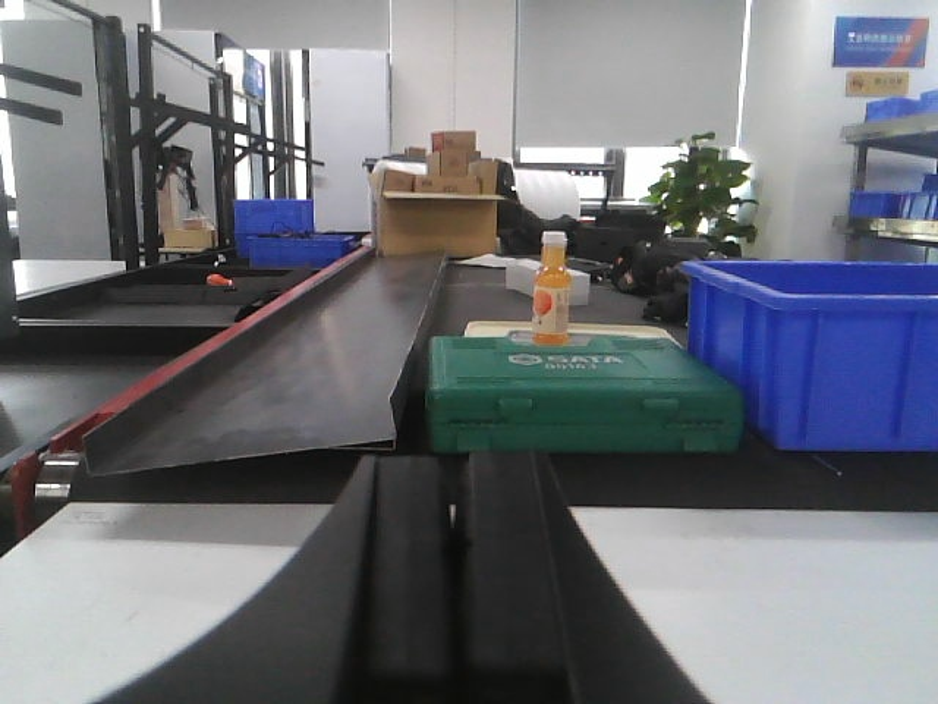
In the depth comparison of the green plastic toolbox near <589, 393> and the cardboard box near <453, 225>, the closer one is the green plastic toolbox.
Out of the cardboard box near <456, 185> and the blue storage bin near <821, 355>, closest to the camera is the blue storage bin.
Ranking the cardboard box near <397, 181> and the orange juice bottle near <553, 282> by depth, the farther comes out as the cardboard box.
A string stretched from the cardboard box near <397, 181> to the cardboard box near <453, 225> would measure 27.3 cm.
